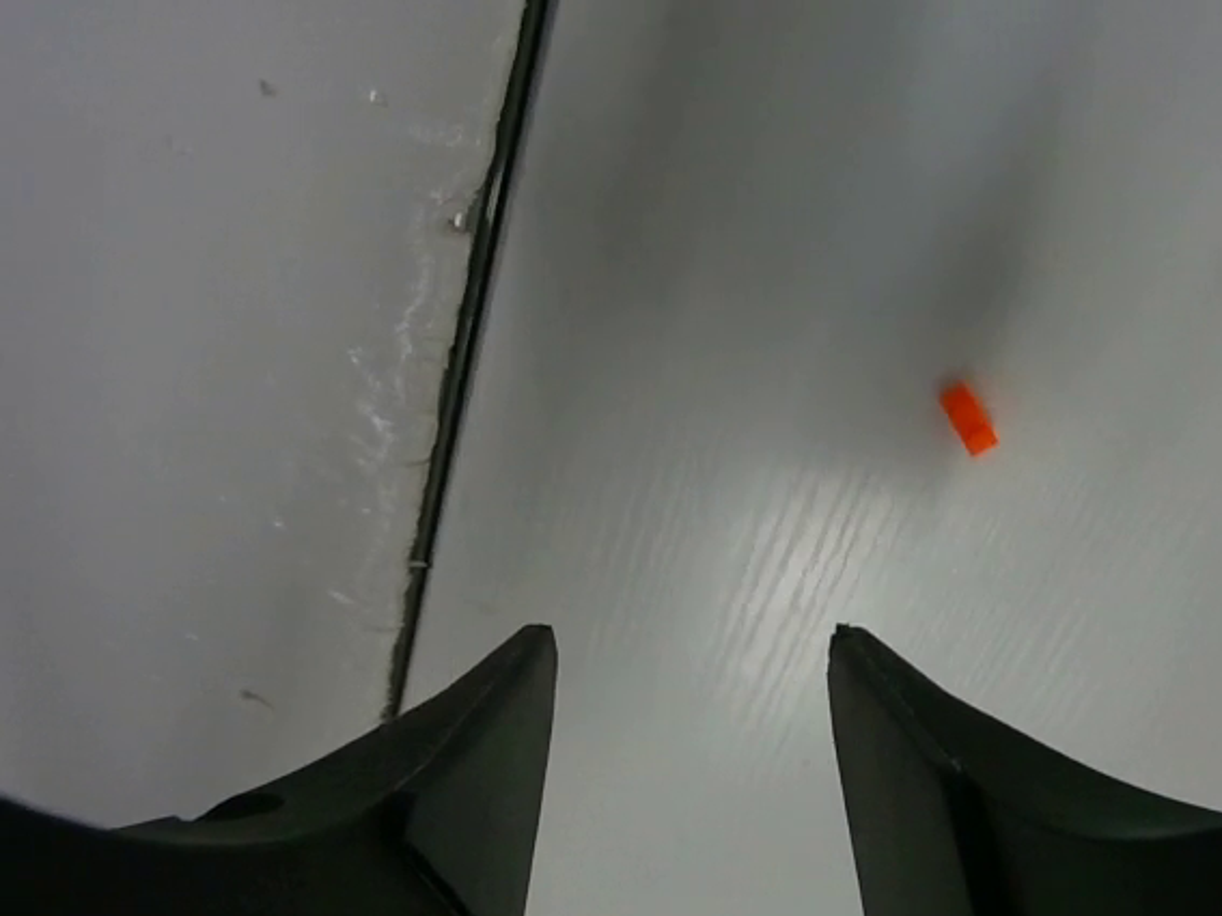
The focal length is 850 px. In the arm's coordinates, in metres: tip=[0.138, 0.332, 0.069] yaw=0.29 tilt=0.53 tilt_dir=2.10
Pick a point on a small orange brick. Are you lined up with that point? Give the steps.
Small orange brick: pixel (964, 410)
Spot straight below the gripper: (735, 497)
Error right in the picture ≈ 0.058 m
Error up in the picture ≈ 0.027 m
Picture right, in the arm's axes = (cos(yaw), sin(yaw)) = (cos(0.29), sin(0.29)) = (0.958, 0.286)
Picture up, in the arm's axes = (-sin(yaw), cos(yaw)) = (-0.286, 0.958)
Move = error right × picture right + error up × picture up = 0.058 × (0.958, 0.286) + 0.027 × (-0.286, 0.958) = (0.048, 0.042) m
Goal = tip + move = (0.138, 0.332) + (0.048, 0.042) = (0.186, 0.374) m
Length of the move = √(0.048² + 0.042²) = 0.064 m
Lined up (within 0.02 m)? 0.064 ≥ 0.02, so no
